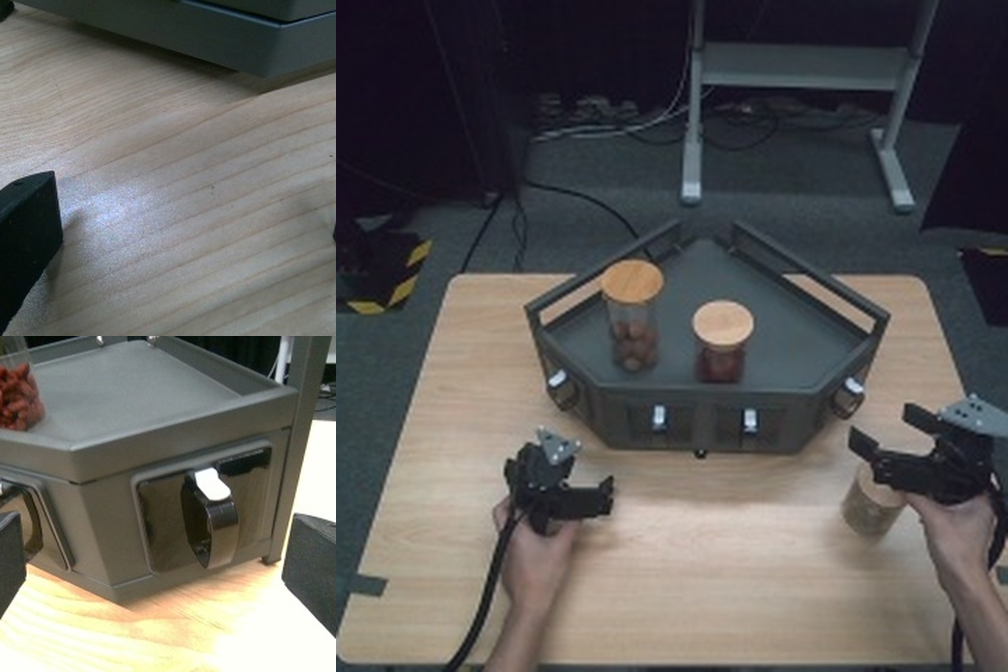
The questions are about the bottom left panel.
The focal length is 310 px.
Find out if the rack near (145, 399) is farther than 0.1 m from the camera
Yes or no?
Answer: Yes
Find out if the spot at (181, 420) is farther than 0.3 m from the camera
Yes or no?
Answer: No
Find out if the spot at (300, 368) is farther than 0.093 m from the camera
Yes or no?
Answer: Yes
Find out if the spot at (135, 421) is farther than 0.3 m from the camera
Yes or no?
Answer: No
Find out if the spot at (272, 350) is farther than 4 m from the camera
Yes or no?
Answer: No
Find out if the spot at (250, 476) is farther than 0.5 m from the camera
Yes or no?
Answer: No
